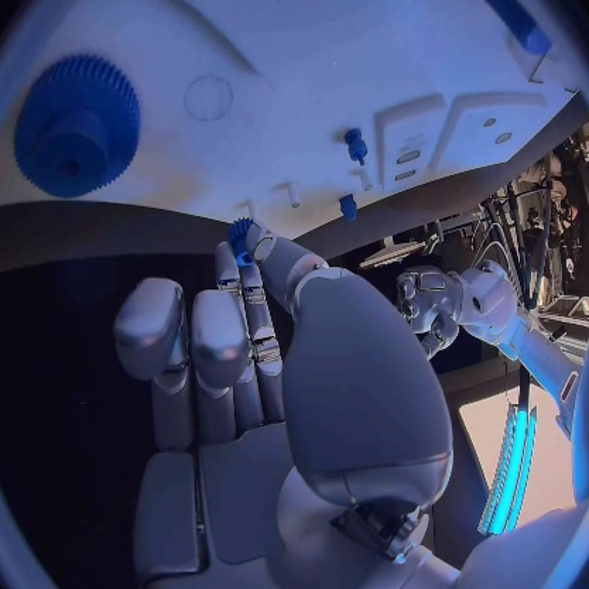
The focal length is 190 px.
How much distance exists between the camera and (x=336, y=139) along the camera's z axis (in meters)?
0.123

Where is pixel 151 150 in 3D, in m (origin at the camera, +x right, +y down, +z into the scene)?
(-0.077, -0.064, 0.076)

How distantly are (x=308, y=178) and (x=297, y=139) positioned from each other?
0.052 m

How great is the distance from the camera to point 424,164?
0.158 meters

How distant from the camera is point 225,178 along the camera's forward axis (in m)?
0.128

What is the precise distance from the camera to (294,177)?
0.158 metres

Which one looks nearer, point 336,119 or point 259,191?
point 336,119

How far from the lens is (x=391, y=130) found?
109mm

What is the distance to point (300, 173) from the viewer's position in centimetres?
15.4

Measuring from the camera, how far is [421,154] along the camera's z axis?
13.9 centimetres

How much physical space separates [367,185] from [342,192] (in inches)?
1.77

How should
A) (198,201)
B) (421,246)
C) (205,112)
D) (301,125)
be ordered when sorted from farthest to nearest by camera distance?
(421,246) → (198,201) → (301,125) → (205,112)

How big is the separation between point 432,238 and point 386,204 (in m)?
1.224

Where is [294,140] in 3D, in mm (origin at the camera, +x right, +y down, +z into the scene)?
(0, -84, 115)

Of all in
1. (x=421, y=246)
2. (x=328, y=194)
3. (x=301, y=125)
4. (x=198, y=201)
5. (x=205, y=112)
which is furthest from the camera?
(x=421, y=246)

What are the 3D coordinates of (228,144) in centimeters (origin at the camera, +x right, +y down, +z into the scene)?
(-4.0, -7.4, 10.0)

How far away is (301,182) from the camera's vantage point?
170mm

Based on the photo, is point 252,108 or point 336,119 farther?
point 336,119

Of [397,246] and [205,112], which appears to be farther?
[397,246]

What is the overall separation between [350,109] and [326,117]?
1.6cm

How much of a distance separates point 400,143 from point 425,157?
2.04 inches

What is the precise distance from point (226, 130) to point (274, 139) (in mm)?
32

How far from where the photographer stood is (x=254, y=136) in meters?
0.101
